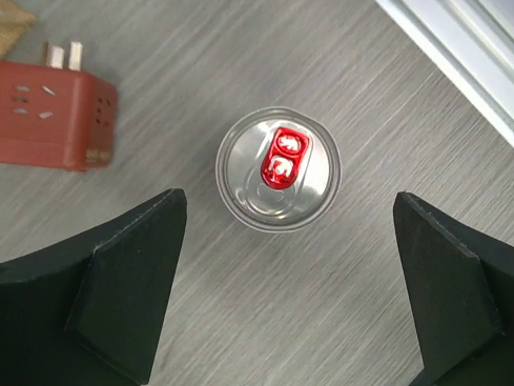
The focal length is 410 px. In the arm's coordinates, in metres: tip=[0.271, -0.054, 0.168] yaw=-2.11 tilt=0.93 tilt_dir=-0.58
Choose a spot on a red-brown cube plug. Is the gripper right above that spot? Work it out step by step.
Red-brown cube plug: pixel (49, 115)
Going straight down, the gripper lands at: (286, 201)
Gap right in the image ≈ -0.130 m
Gap up in the image ≈ 0.042 m
Image right, in the arm's axes = (cos(yaw), sin(yaw)) = (cos(-2.11), sin(-2.11)) = (-0.513, -0.858)
Image up, in the arm's axes = (-sin(yaw), cos(yaw)) = (0.858, -0.513)
Move = gap right · image right + gap up · image up = -0.130 · (-0.513, -0.858) + 0.042 · (0.858, -0.513) = (0.103, 0.090) m
Target = tip + move = (0.271, -0.054) + (0.103, 0.090) = (0.374, 0.036) m
Distance to move = √(0.103² + 0.090²) = 0.137 m
Lined up (within 0.02 m)? 0.137 ≥ 0.02, so no
